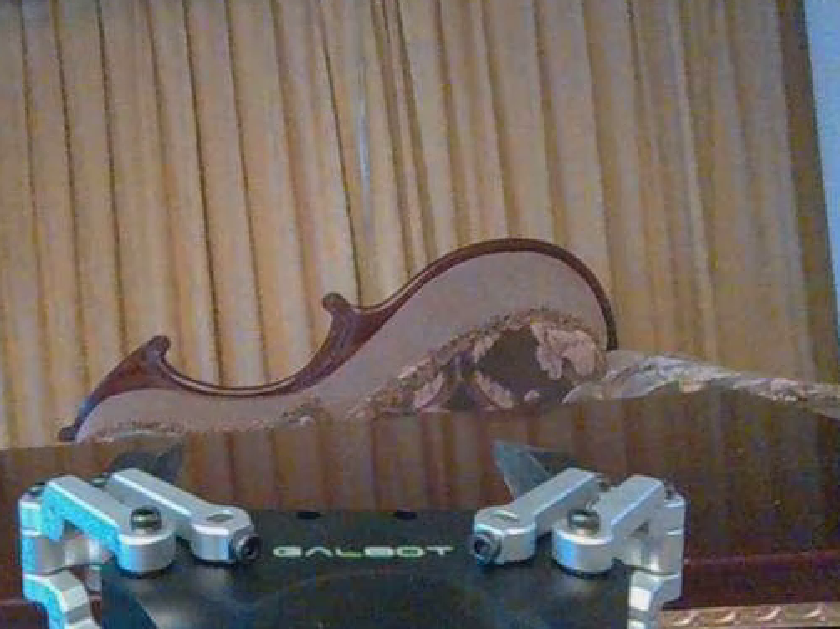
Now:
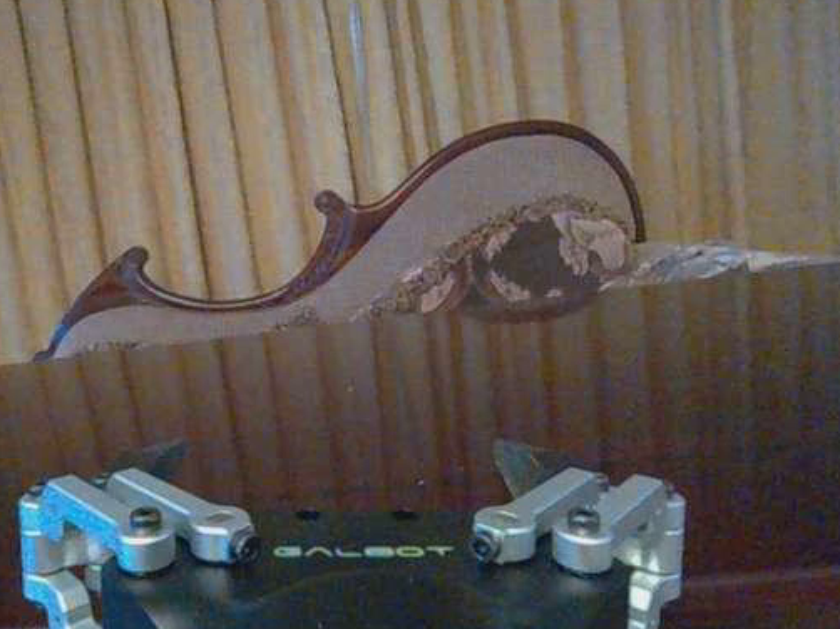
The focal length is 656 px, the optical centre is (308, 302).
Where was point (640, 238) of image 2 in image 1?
[612, 346]
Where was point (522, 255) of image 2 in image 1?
[504, 359]
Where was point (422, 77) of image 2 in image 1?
[422, 193]
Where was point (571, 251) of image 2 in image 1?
[547, 358]
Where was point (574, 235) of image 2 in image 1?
[550, 343]
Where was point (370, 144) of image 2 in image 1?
[374, 250]
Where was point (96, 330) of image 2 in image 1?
[119, 410]
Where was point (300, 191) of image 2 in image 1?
[309, 292]
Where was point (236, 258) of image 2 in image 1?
[248, 347]
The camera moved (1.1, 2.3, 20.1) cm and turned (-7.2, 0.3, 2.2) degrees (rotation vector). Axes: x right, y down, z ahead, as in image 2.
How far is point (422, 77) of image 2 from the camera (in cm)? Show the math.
Match in image 1: (422, 193)
Lens distortion: small
With the camera's turn undone = (422, 193) rotated by (7.2, -0.3, -2.2) degrees = (416, 102)
Disparity in y = 102 - 77 = 25 px
Pixels from centre = 102 - 302 = -200 px
Depth = (focal length * move down - pixels from centre * move ahead) / disparity = (656 * 2.3 - (-200) * 20.1) / 25 = (1508.8 - (-4020)) / 25 = 5528.8 / 25 = 221.2 cm
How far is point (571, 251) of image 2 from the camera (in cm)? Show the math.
Match in image 1: (547, 358)
Lens distortion: small
With the camera's turn undone = (547, 358) rotated by (7.2, -0.3, -2.2) degrees = (543, 266)
Disparity in x = 543 - 571 = -28 px
Pixels from centre = 543 - 308 = 235 px
Depth = (focal length * move right - pixels from centre * move ahead) / disparity = (656 * 1.1 - 235 * 20.1) / (-28) = (721.6 - 4723.5) / (-28) = -4001.9 / (-28) = 142.9 cm
